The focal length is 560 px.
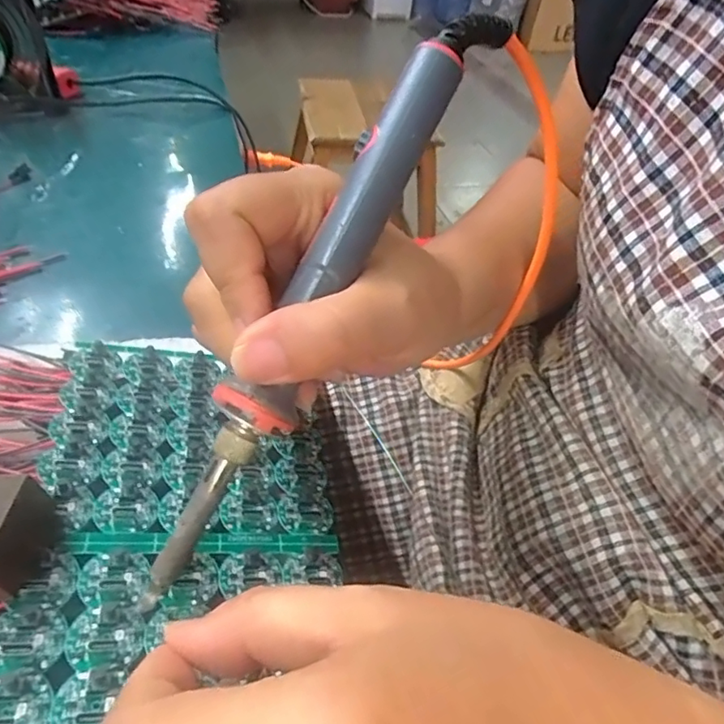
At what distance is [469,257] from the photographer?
259mm

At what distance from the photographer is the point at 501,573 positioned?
311 millimetres

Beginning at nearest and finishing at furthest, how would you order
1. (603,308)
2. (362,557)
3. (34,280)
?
(603,308) → (34,280) → (362,557)

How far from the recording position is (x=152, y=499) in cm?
20.6

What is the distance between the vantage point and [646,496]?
0.824 feet

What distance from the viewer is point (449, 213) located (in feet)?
6.83

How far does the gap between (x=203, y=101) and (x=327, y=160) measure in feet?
1.82

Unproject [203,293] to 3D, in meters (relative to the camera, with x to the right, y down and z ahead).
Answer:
(-0.052, -0.023, 0.182)

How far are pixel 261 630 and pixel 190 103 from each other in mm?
555

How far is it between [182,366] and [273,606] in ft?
0.47

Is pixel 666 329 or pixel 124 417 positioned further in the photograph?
pixel 124 417

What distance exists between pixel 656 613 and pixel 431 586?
0.380ft

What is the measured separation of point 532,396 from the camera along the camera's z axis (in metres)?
0.32

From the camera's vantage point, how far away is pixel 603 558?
254 mm

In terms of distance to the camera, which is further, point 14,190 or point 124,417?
point 14,190

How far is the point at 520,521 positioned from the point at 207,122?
47.2 cm

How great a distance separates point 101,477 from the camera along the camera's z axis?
0.681ft

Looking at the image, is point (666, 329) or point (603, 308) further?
point (603, 308)

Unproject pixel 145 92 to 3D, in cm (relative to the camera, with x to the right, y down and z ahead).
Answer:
(-22.2, -27.7, 56.5)

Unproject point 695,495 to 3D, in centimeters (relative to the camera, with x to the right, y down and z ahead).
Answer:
(11.2, 4.5, 19.6)

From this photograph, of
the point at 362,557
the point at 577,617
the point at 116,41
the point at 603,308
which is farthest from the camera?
the point at 116,41

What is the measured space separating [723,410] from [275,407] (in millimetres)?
136

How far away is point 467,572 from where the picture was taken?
1.009 ft
